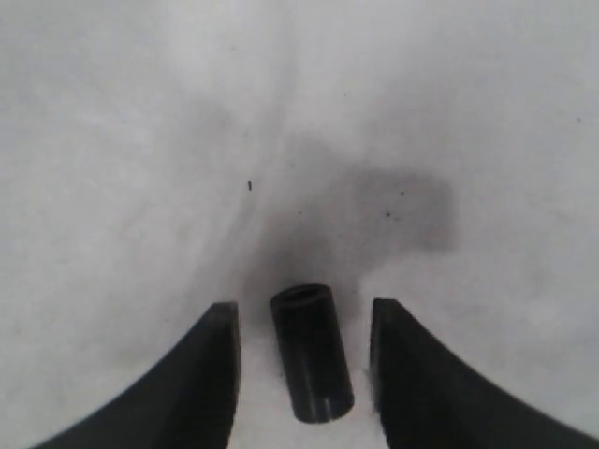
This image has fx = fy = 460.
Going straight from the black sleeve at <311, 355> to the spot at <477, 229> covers 6.5 centimetres.
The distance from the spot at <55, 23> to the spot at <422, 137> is 10.4 centimetres.
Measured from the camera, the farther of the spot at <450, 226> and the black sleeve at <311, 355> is the spot at <450, 226>.
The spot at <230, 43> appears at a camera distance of 12.6 centimetres.
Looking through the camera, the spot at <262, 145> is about 13.0 centimetres away.
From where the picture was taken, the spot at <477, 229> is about 14.5 centimetres away.
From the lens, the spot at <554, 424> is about 6.5 centimetres away.
